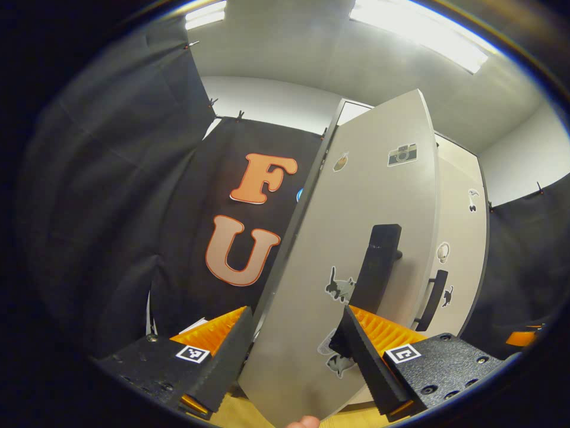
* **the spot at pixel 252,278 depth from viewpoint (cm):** 79
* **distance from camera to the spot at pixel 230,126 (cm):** 113
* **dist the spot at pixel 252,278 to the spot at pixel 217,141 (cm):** 92
